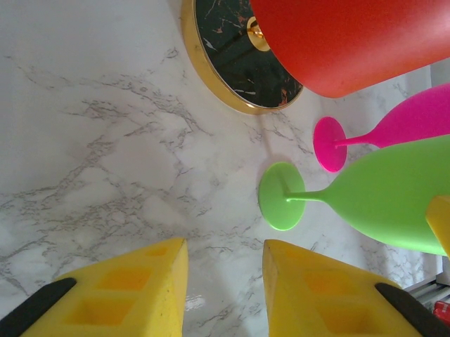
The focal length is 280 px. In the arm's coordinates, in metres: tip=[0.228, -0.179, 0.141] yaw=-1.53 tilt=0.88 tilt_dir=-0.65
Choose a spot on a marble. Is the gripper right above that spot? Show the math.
Marble: at (124, 157)
Going straight down, the gripper lands at: (115, 223)
Error right in the picture: about 0.003 m
Error up in the picture: about 0.049 m
Picture right, in the arm's axes = (cos(yaw), sin(yaw)) = (cos(-1.53), sin(-1.53)) = (0.041, -0.999)
Picture up, in the arm's axes = (-sin(yaw), cos(yaw)) = (0.999, 0.041)
Move = error right * picture right + error up * picture up = 0.003 * (0.041, -0.999) + 0.049 * (0.999, 0.041) = (0.049, -0.001) m
New position = tip + move = (0.228, -0.179) + (0.049, -0.001) = (0.277, -0.180) m
Distance to move = sqrt(0.049^2 + (-0.001)^2) = 0.049 m
Lined up (within 0.02 m)? 0.049 >= 0.02, so no
